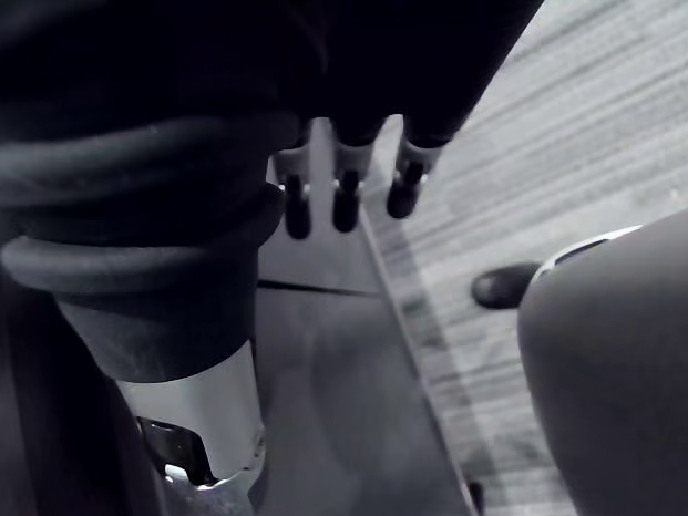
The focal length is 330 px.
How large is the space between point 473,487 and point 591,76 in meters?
0.656

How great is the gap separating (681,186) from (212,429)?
0.617m

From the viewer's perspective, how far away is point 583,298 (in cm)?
13.8

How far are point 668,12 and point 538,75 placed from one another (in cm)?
17.0

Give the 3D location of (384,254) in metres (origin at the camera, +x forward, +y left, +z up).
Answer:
(0.630, -0.077, 0.007)

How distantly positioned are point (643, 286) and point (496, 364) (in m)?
0.461

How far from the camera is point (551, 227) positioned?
1.673 ft

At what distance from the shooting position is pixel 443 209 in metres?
0.585

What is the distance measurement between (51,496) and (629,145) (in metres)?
0.652

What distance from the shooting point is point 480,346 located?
1.789 feet

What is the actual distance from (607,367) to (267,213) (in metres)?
0.145

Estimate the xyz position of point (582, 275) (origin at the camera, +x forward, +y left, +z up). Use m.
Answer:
(0.141, -0.099, -0.007)

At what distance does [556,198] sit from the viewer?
50.9cm

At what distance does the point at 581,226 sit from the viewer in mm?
493

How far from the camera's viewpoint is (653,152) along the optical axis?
46.1cm

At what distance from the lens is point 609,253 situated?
0.136 meters

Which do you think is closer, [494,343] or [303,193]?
[303,193]

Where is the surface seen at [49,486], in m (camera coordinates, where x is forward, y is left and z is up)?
(0.086, 0.081, -0.063)

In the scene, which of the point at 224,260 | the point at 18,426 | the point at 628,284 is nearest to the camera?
the point at 224,260

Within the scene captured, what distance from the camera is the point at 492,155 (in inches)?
21.80

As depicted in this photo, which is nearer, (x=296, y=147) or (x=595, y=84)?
(x=296, y=147)

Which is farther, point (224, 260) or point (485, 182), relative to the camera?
point (485, 182)

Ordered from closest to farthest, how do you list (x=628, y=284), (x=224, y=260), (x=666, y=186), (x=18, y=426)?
1. (x=224, y=260)
2. (x=18, y=426)
3. (x=628, y=284)
4. (x=666, y=186)
